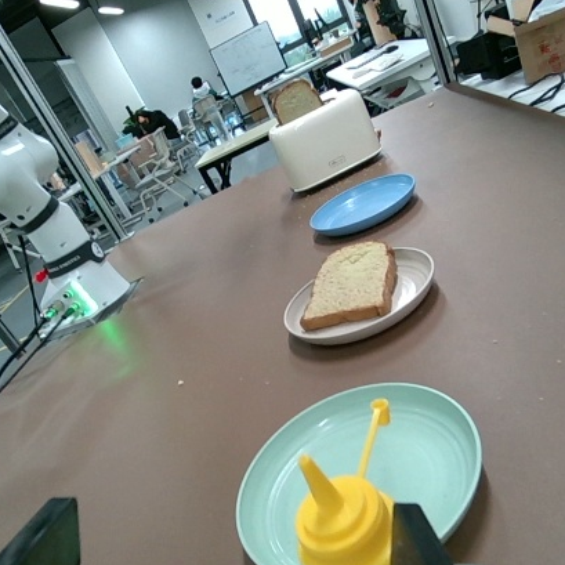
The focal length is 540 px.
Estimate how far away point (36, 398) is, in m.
0.920
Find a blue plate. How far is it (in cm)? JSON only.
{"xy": [365, 203], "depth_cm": 96.3}
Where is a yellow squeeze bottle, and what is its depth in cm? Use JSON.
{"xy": [348, 551], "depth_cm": 20.5}
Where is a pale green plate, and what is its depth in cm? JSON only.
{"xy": [424, 455], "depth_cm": 42.1}
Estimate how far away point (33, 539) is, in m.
0.125
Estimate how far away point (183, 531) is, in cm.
48.0
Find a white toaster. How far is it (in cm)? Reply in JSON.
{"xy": [325, 140], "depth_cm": 119.4}
